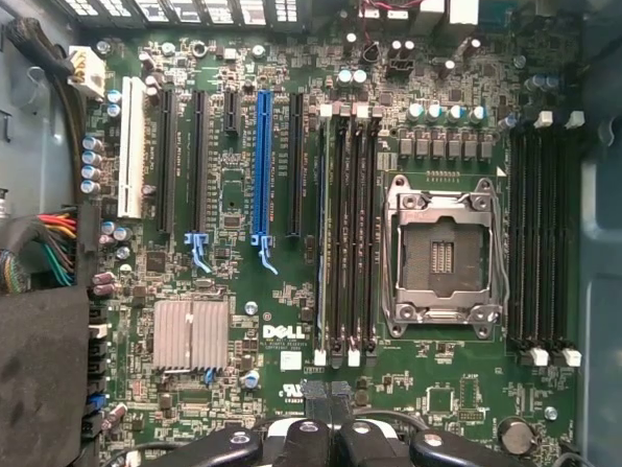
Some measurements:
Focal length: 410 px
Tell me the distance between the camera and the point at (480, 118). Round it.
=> 0.26 m
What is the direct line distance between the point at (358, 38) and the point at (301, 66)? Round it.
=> 0.04 m
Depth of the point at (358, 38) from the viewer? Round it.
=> 0.27 m
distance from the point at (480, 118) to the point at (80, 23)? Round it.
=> 0.26 m
